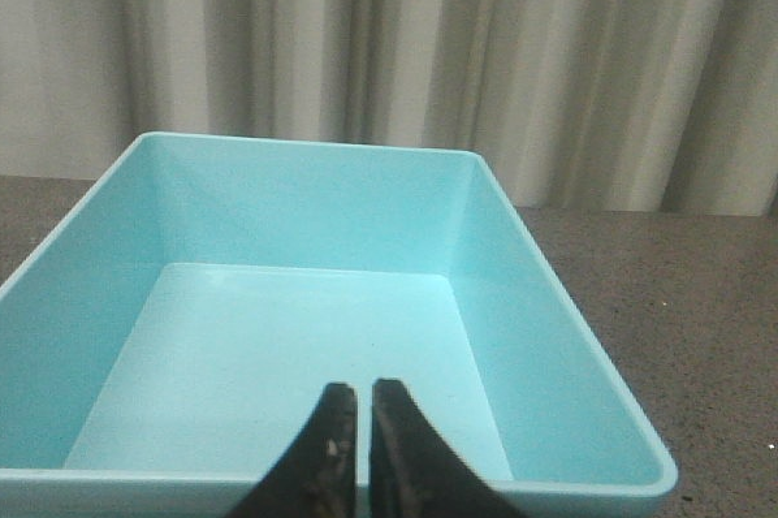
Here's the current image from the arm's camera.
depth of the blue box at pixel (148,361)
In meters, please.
0.382

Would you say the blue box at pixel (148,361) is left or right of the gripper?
left

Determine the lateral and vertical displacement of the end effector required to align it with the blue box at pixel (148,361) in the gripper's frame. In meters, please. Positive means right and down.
[-0.123, 0.109]

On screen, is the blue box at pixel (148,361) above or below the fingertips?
above

